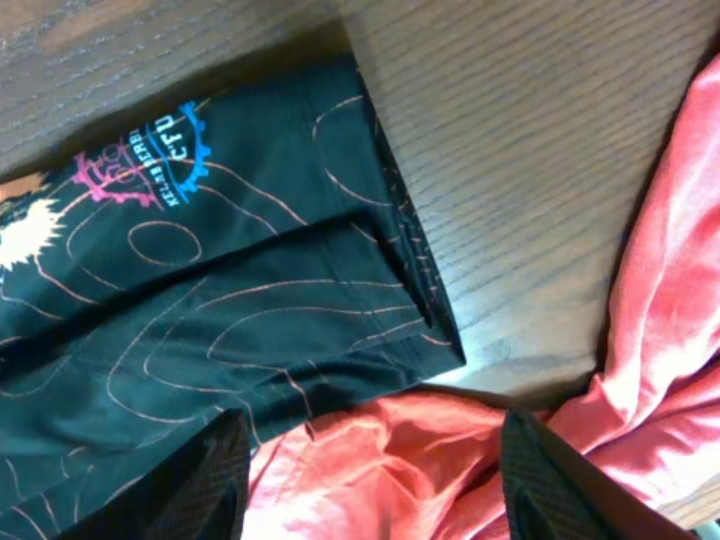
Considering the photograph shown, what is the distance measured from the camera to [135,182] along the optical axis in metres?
0.159

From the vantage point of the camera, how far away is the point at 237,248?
17.4 cm

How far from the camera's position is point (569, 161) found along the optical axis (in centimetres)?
18.8

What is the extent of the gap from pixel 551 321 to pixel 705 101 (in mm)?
110

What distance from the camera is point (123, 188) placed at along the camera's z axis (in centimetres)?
15.9

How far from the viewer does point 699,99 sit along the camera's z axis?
0.179 m

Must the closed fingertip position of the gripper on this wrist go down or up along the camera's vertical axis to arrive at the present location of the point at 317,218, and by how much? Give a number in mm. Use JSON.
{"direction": "up", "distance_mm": 53}

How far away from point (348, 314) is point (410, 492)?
119 millimetres

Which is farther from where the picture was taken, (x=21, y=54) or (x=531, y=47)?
(x=531, y=47)

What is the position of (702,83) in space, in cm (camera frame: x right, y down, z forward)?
(12.7, -6.9, 17.6)

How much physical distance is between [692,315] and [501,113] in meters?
0.134

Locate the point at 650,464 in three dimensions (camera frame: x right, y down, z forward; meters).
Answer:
(0.145, 0.097, 0.238)

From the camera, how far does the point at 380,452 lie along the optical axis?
0.805 feet

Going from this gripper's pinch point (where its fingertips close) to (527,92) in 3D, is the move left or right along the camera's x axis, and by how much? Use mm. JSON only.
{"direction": "right", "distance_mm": 58}

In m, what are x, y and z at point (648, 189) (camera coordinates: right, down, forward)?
(0.122, -0.034, 0.201)

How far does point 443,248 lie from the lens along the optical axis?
20.0 centimetres

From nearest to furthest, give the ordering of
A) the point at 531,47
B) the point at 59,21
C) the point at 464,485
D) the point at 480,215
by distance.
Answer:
1. the point at 59,21
2. the point at 531,47
3. the point at 480,215
4. the point at 464,485

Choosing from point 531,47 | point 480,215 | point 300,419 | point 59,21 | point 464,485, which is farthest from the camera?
point 464,485

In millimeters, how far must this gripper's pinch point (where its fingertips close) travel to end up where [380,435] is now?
152

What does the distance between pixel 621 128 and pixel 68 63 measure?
19.3 cm

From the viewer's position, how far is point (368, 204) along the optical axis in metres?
0.168

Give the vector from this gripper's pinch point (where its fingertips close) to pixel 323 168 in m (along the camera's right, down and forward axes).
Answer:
(-0.014, -0.067, 0.064)

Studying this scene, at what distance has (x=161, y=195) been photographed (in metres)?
0.163

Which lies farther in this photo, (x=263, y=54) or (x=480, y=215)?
(x=480, y=215)

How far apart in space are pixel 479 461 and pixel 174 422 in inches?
6.05

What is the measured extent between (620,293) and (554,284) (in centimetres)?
3.0
